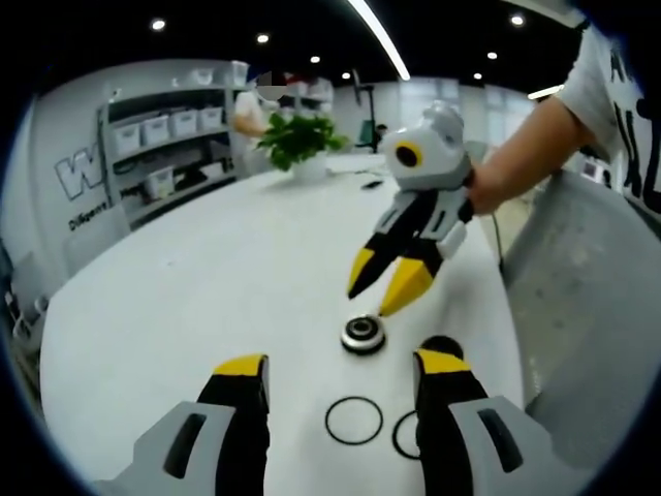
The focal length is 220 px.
Looking through the camera, the spot at pixel (301, 97) is about one hundred sixteen inches away.
Looking through the camera, the spot at pixel (303, 218) is about twenty inches away.
Looking through the camera, the spot at pixel (195, 261) is about fourteen inches away.
Looking through the camera, the spot at pixel (272, 413) is about five inches away.
Looking through the camera, the spot at pixel (400, 91) is about one hundred fifty-nine inches away.
Looking through the camera, the spot at pixel (331, 254) is about fourteen inches away.
The straight-line distance between the spot at pixel (331, 254) and the spot at pixel (400, 91) is two hundred nineteen inches.
The camera is separated from the spot at pixel (328, 272) by twelve inches.
